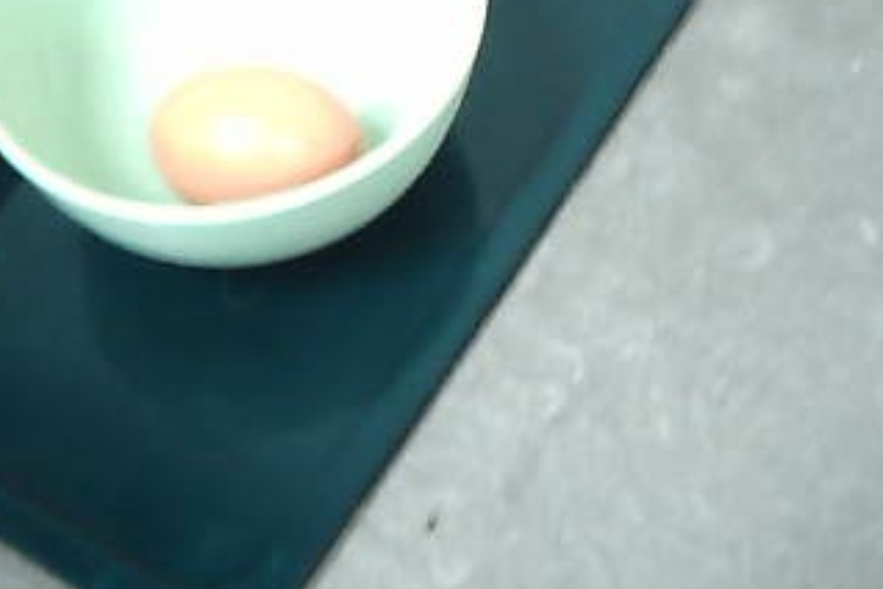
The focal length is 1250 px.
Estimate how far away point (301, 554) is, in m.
0.307
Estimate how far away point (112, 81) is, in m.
0.359
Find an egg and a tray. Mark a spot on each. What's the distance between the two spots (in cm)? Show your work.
Egg: pixel (240, 131), depth ~ 32.5 cm
Tray: pixel (170, 432), depth ~ 33.0 cm
Difference in the image plane ~ 8.0 cm
Depth difference = 33.0 - 32.5 = 0.5 cm
Straight-line distance = sqrt(difference in the image plane**2 + depth difference**2) = sqrt(8.0**2 + 0.5**2) = 8.0 cm
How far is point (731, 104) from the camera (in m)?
0.365
